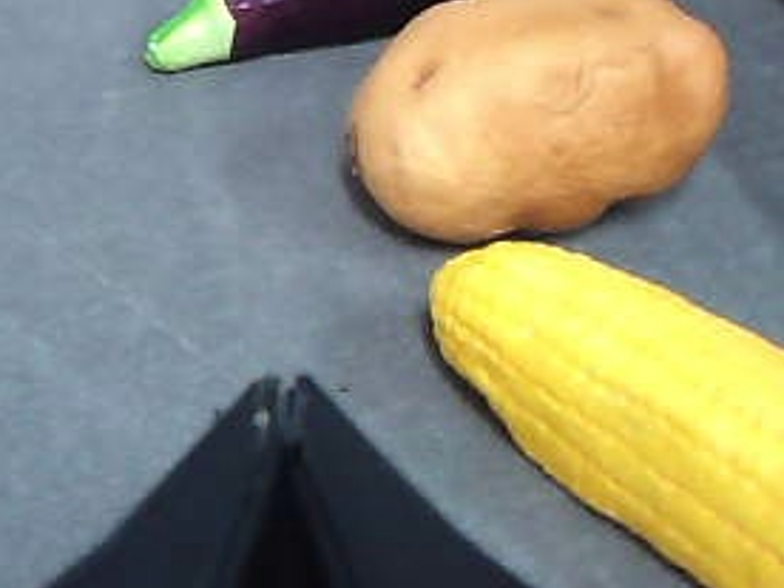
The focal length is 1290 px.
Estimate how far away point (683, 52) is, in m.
0.307
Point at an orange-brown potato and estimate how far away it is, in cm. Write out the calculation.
Position in the image: (529, 106)
Edges: (349, 132), (726, 83)
Span in pixels = sqrt((726 - 349)^2 + (132 - 83)^2) = 380 px
Actual span ≈ 9.1 cm
Distance = focal length * actual span / span in pixels = 1290 * 9.1 / 380 = 30.9 cm
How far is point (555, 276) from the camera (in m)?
0.261
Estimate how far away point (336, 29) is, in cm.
39.9
